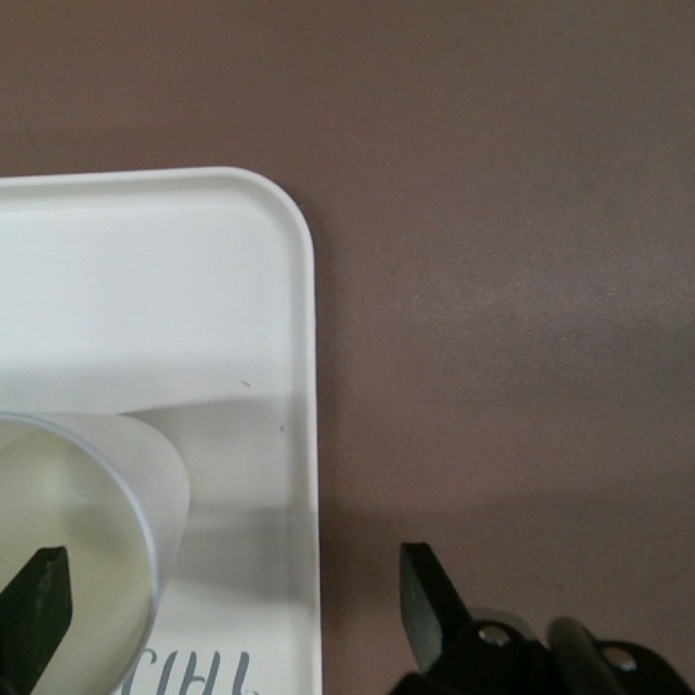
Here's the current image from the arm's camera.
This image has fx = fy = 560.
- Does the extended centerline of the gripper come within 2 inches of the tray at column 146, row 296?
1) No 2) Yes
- 1
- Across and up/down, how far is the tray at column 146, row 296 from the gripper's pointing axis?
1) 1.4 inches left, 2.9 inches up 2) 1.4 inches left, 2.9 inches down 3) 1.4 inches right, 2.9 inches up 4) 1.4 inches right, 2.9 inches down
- 1
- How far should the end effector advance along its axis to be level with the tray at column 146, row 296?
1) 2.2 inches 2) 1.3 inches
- 1
